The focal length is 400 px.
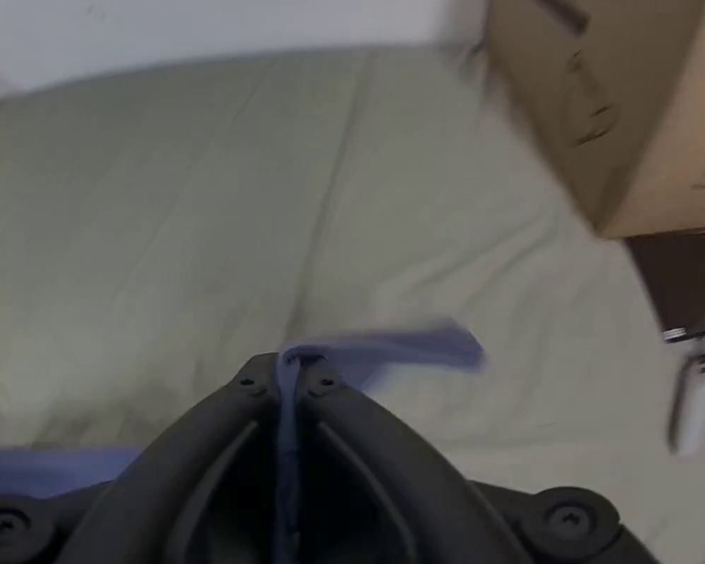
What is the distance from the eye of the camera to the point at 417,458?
0.073 metres

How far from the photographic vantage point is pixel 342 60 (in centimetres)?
75.2

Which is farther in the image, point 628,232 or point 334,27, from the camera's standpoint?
point 334,27

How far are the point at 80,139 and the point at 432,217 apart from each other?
0.660 metres

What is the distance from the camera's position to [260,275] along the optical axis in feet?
1.505

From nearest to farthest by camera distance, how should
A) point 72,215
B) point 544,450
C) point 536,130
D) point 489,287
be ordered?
point 544,450 → point 489,287 → point 72,215 → point 536,130

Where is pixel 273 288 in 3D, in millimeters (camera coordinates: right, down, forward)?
(-88, 9, 450)

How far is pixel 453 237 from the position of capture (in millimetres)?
495

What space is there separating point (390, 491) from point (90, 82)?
107.1 cm

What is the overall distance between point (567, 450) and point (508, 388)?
3.68 inches

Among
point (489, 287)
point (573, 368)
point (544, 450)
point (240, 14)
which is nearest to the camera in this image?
point (544, 450)

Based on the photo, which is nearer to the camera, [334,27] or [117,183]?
[117,183]

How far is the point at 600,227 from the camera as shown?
491 mm

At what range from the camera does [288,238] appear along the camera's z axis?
48.9cm

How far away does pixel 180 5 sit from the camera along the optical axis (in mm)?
674

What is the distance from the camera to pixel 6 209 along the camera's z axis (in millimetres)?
507

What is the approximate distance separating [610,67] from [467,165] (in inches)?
9.93

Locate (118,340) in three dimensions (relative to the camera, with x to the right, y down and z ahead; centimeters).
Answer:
(-25.9, 7.8, 40.3)

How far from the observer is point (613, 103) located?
418 mm

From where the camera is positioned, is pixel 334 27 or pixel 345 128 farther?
pixel 334 27

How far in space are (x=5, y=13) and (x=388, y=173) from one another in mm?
1037

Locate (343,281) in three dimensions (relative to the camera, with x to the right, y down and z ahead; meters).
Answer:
(-0.010, 0.000, 0.457)

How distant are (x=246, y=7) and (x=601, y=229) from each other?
2.643 ft
